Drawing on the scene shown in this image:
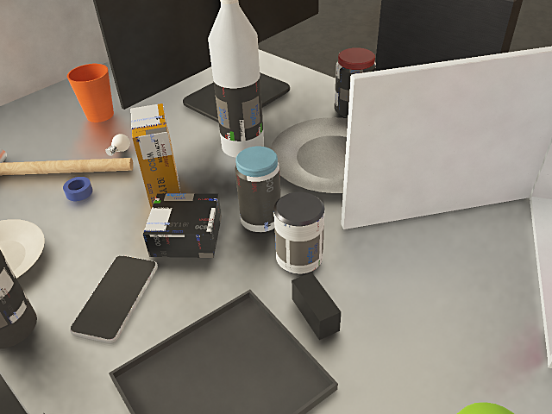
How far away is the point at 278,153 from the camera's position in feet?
3.323

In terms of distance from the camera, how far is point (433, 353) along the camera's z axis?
0.683 metres

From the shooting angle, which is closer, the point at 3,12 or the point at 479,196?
the point at 479,196

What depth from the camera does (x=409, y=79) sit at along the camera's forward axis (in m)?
0.697

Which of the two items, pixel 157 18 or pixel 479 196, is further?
pixel 157 18

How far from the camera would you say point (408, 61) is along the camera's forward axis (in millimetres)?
1989

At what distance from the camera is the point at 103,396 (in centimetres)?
64.9

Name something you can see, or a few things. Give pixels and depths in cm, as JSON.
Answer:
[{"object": "monitor", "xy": [179, 44], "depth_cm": 101.8}, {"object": "hammer", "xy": [43, 167], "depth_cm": 99.5}, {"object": "cup", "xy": [92, 90], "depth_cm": 109.4}]

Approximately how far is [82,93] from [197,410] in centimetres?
75.4

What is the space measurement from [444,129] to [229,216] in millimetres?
379

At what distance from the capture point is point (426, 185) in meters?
0.834

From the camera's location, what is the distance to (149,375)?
26.23 inches

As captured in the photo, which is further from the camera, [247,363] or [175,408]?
[247,363]

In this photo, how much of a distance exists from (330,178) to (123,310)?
441mm

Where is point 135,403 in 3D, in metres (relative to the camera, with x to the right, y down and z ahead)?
(-0.176, 0.246, 0.638)

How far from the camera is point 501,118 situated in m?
0.775

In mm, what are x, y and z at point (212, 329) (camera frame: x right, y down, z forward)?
(-89, 172, 718)

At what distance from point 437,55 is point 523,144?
1.180m
